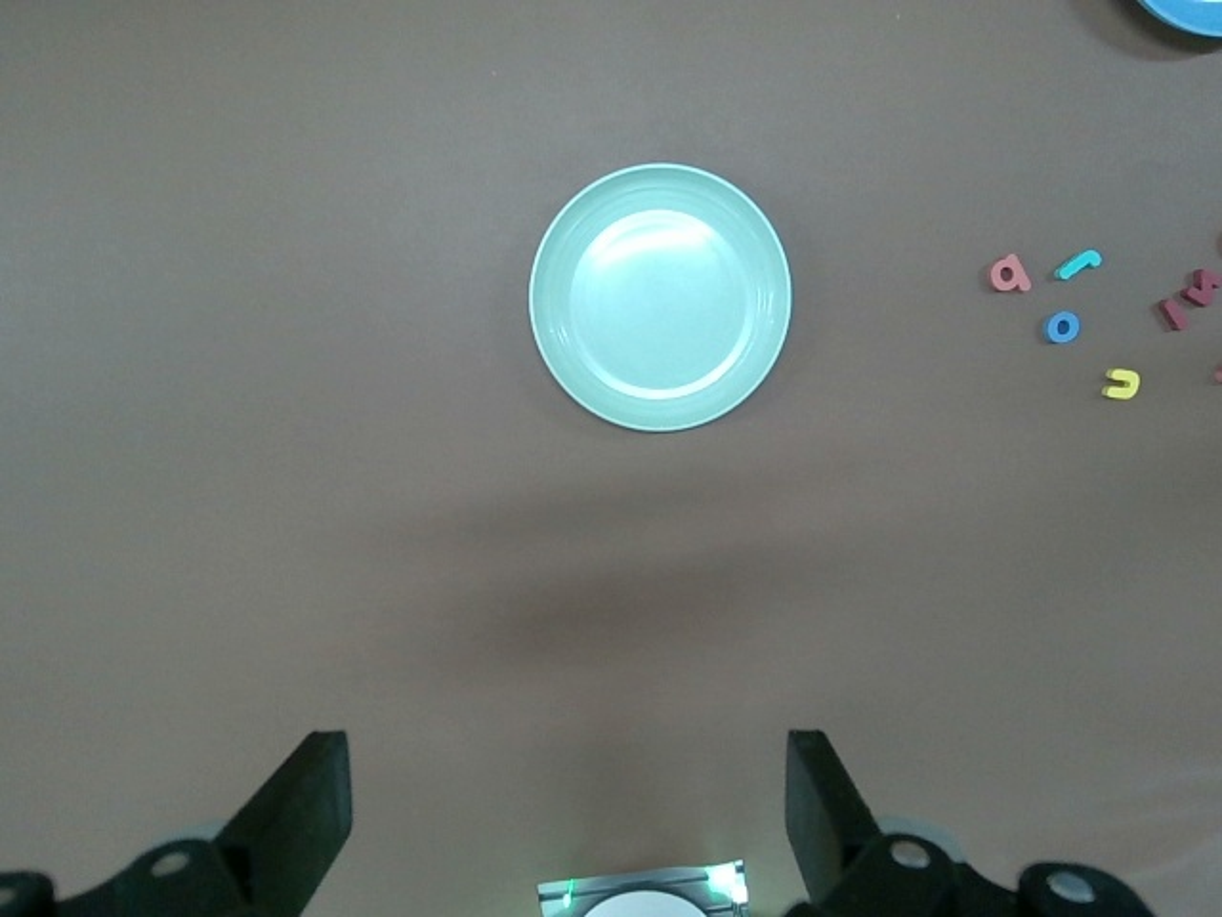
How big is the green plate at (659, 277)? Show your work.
Real size ≈ 19.7 cm
Edges: (567, 391), (753, 205)
Size in the image = sqrt((753 - 567)^2 + (391 - 205)^2) = 263 px
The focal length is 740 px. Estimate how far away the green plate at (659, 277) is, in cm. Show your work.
Distance = focal length * real size / size in the image = 740 * 19.7 / 263 = 55.4 cm
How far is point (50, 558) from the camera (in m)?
0.618
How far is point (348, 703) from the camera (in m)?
0.650
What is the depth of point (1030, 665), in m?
0.652
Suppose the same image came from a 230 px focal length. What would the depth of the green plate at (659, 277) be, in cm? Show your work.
Distance = focal length * real size / size in the image = 230 * 19.7 / 263 = 17.2 cm
